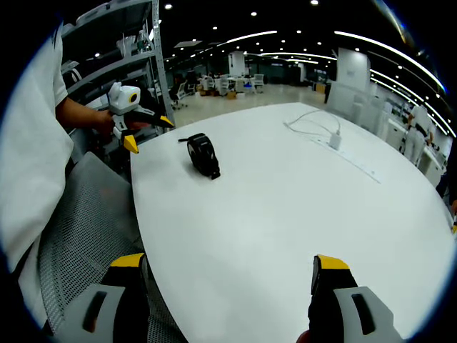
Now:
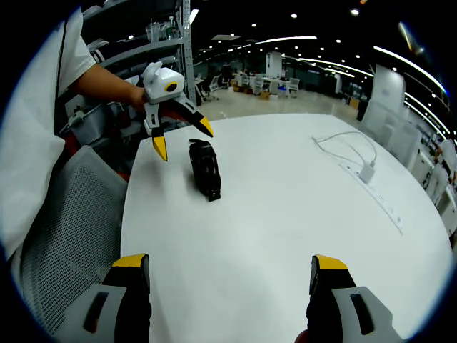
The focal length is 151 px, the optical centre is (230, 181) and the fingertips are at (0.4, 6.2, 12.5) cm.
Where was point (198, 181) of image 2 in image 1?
[199, 166]
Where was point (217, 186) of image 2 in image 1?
[216, 167]
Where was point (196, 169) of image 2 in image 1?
[196, 157]
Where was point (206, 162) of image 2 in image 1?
[206, 147]
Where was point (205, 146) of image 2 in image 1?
[200, 137]
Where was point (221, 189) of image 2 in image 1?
[220, 169]
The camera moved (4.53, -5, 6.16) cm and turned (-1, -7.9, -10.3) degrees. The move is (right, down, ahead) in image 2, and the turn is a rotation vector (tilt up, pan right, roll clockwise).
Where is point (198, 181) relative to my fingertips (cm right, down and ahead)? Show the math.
In image 1: (199, 166)
Lens distortion: small
With the camera's turn undone = (199, 166) rotated by (1, 7.9, 10.3) degrees = (223, 160)
Parallax in x = 223 − 198 = 25 px
Pixels from centre = 223 − 230 = -7 px
Depth = (focal length × move right − pixels from centre × move ahead) ÷ parallax = (151 × 4.53 − (-7) × 6.16) ÷ 25 = (684.03 − (-43.12)) ÷ 25 = 727.15 ÷ 25 = 29.1 cm
Right of the camera = (x − centre x) × depth ÷ focal length = (198 − 230) × 29.1 ÷ 151 = -6.2 cm
Down from the camera = (y − centre y) × depth ÷ focal length = (181 − 181) × 29.1 ÷ 151 = 0.0 cm
From the fingertips = (right, down, depth) − fingertips = (-6.2, 0.0, 29.1) − (0.4, 6.2, 12.5) = (-6.6, -6.2, 16.6) cm
Between the fingers? no
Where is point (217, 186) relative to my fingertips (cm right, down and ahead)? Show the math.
In image 1: (216, 167)
Lens distortion: small
With the camera's turn undone = (216, 167) rotated by (1, 7.9, 10.3) degrees = (240, 164)
Parallax in x = 240 − 217 = 23 px
Pixels from centre = 240 − 230 = 10 px
Depth = (focal length × move right − pixels from centre × move ahead) ÷ parallax = (151 × 4.53 − 10 × 6.16) ÷ 23 = (684.03 − 61.6) ÷ 23 = 622.43 ÷ 23 = 27.1 cm
Right of the camera = (x − centre x) × depth ÷ focal length = (217 − 230) × 27.1 ÷ 151 = -2.3 cm
Down from the camera = (y − centre y) × depth ÷ focal length = (186 − 181) × 27.1 ÷ 151 = 0.9 cm
From the fingertips = (right, down, depth) − fingertips = (-2.3, 0.9, 27.1) − (0.4, 6.2, 12.5) = (-2.7, -5.3, 14.6) cm
Between the fingers? no
